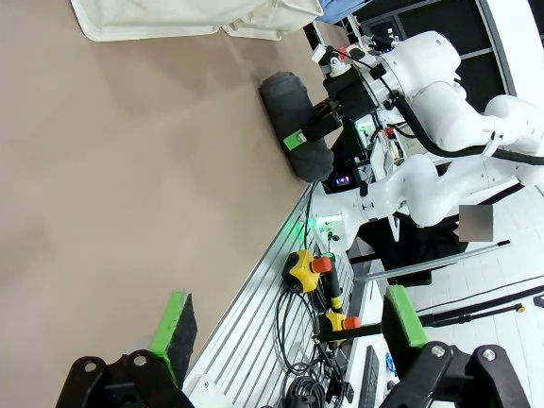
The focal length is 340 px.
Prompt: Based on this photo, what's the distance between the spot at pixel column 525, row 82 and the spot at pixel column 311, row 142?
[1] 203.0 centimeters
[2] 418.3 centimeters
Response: 2

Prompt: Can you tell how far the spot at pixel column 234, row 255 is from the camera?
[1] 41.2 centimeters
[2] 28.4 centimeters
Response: 1

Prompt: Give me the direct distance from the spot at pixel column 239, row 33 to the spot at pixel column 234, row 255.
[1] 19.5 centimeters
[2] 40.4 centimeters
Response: 2

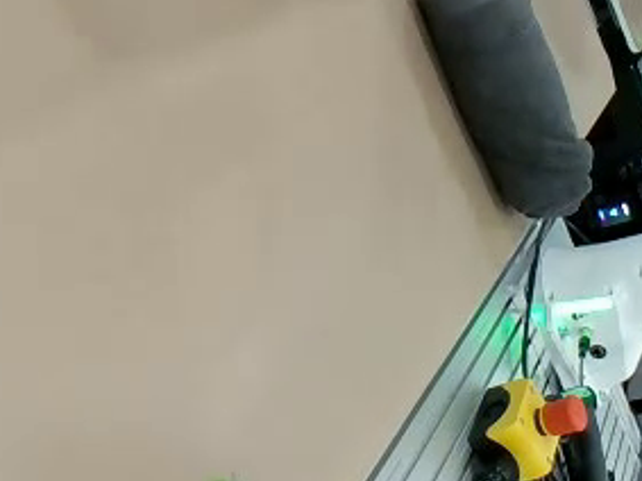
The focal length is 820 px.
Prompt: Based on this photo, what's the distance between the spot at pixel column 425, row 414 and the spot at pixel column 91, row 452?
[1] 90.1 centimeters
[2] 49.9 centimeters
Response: 2

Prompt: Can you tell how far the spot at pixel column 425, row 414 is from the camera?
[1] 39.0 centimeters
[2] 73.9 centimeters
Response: 2

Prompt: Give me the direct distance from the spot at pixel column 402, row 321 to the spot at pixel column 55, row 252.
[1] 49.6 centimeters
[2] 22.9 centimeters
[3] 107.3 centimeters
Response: 2

